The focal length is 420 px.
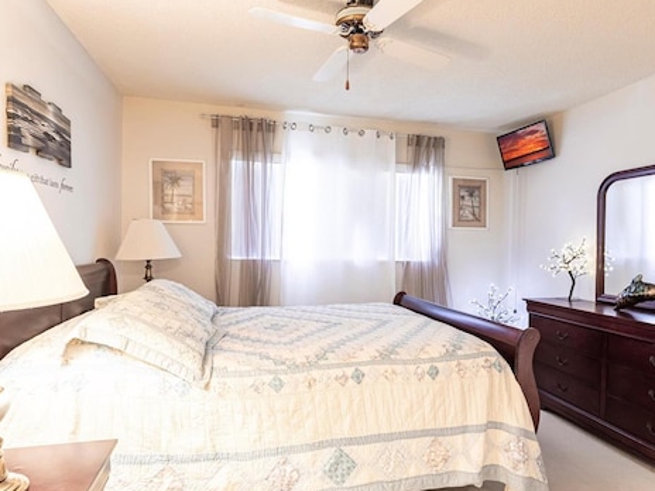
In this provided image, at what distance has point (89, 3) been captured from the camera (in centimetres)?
227

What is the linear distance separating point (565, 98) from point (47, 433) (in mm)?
4055

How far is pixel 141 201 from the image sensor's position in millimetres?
3955

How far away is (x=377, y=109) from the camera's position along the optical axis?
3969mm

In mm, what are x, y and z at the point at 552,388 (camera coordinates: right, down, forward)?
(1769, 1118, 3211)

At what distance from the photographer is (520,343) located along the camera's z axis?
2.04m

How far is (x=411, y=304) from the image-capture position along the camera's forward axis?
3.32 meters

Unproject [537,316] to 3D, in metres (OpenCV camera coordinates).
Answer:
(1.73, 0.58, 3.36)

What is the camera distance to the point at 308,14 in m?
2.28

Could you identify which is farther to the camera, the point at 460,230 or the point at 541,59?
the point at 460,230

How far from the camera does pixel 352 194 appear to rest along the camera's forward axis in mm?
4247

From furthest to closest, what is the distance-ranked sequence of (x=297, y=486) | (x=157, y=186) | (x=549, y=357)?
1. (x=157, y=186)
2. (x=549, y=357)
3. (x=297, y=486)

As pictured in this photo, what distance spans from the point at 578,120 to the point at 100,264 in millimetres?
4073

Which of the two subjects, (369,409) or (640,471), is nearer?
(369,409)

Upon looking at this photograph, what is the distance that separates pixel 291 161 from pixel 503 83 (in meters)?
2.01

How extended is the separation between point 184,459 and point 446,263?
3377 mm

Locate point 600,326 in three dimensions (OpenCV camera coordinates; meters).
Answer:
(1.87, 0.55, 2.76)

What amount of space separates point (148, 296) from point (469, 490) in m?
1.97

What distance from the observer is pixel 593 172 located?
3.49 metres

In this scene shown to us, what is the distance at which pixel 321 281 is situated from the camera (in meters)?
4.21

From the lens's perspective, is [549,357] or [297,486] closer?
[297,486]

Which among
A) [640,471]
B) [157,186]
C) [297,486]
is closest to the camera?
[297,486]

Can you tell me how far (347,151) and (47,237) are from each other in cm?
338
